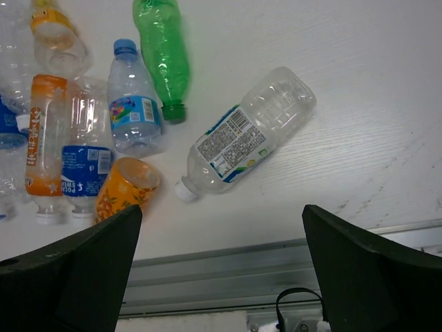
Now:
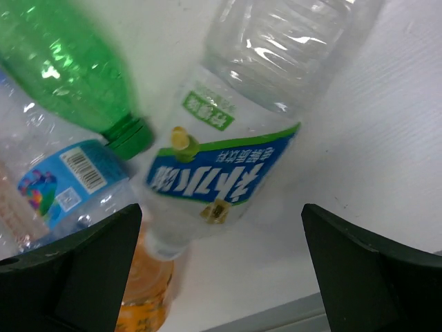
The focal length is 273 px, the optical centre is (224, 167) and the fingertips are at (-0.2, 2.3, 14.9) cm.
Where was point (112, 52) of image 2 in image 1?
[189, 72]
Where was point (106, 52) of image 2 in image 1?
[186, 71]
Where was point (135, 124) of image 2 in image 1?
[180, 105]
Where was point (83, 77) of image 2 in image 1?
[171, 75]
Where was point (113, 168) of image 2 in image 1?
[158, 119]
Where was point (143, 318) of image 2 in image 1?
[128, 201]
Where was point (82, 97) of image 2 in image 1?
[166, 82]
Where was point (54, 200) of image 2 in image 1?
[128, 114]
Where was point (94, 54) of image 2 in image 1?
[181, 68]
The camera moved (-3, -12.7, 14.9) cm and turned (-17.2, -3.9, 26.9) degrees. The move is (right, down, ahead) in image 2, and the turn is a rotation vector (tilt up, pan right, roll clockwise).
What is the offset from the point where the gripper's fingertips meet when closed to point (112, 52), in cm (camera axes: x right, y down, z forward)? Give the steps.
Same point in image 1: (189, 72)
Lens distortion: small
Without the rotation = (189, 72) rotated by (17.2, 3.9, -26.9) degrees = (138, -1)
Disparity in y = -1 - 52 = -53 px
Pixels from centre = -1 - 167 = -168 px
Depth = (focal length * move down - pixels from centre * move ahead) / disparity = (273 * (-12.7) - (-168) * 14.9) / (-53) = (-3467.1 - (-2503.2)) / (-53) = -963.9 / (-53) = 18.2 cm
Right of the camera = (x - centre x) * depth / focal length = (112 - 224) * 18.2 / 273 = -7.5 cm
Down from the camera = (y - centre y) * depth / focal length = (52 - 167) * 18.2 / 273 = -7.7 cm
Offset = (right, down, depth) - fingertips = (-7.5, -7.7, 18.2) - (-0.2, 2.3, 14.9) = (-7.3, -10.0, 3.3) cm
Between the fingers? no
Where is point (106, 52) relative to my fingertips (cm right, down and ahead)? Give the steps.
Same point in image 1: (186, 71)
Lens distortion: small
Without the rotation = (186, 71) rotated by (17.2, 3.9, -26.9) degrees = (134, 0)
Disparity in y = 0 - 52 = -52 px
Pixels from centre = 0 - 167 = -167 px
Depth = (focal length * move down - pixels from centre * move ahead) / disparity = (273 * (-12.7) - (-167) * 14.9) / (-52) = (-3467.1 - (-2488.3)) / (-52) = -978.8 / (-52) = 18.8 cm
Right of the camera ≈ -8.3 cm
Down from the camera ≈ -8.0 cm
Offset = (right, down, depth) - fingertips = (-8.3, -8.0, 18.8) - (-0.2, 2.3, 14.9) = (-8.1, -10.3, 3.9) cm
Between the fingers? no
